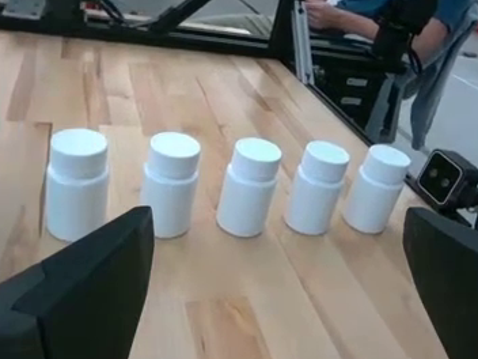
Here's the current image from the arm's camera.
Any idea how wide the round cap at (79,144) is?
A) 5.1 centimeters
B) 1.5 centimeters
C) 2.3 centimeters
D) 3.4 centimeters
D
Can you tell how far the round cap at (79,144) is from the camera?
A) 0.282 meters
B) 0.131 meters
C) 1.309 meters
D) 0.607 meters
A
